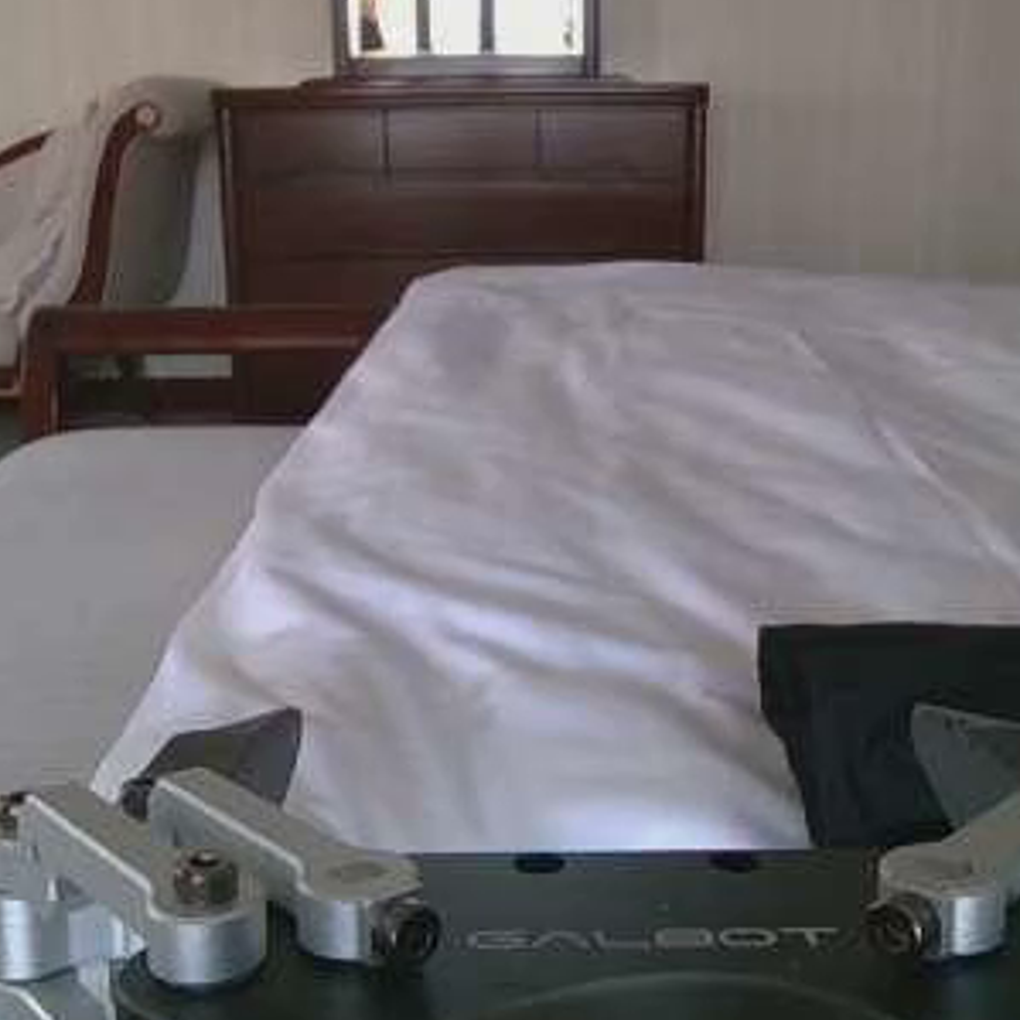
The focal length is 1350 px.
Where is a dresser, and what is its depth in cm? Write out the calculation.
Pixel: (363, 185)
Edges: (225, 196), (702, 187)
Size in the image = sqrt((702 - 225)^2 + (196 - 187)^2) = 477 px
Real size: about 113.5 cm
Depth = focal length * real size / size in the image = 1350 * 113.5 / 477 = 321.2 cm
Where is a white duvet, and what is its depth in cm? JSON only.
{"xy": [506, 578], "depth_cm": 66.7}
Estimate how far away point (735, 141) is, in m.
3.650
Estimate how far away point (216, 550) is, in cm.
124.3
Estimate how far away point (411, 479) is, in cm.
84.4
